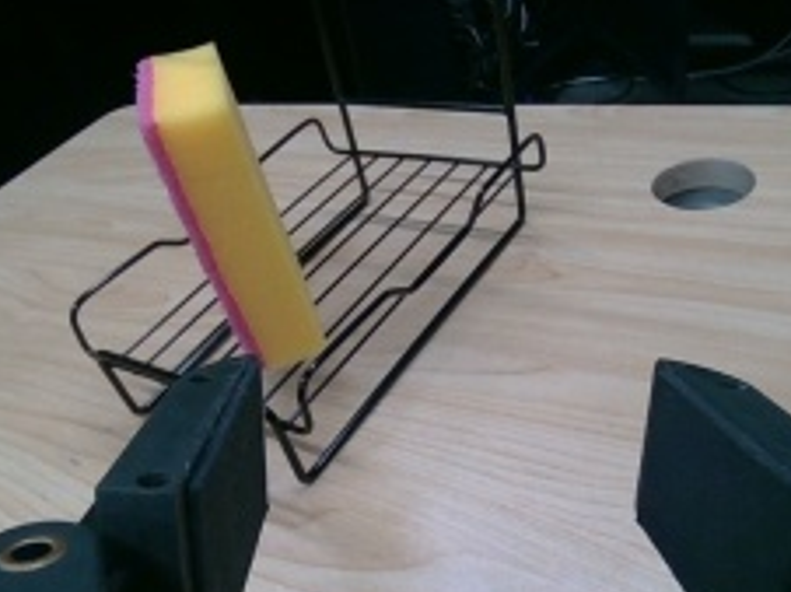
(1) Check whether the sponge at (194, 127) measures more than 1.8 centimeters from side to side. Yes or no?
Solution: yes
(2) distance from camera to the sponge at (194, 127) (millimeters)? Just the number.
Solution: 240
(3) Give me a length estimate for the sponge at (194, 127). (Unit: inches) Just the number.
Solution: 4.8
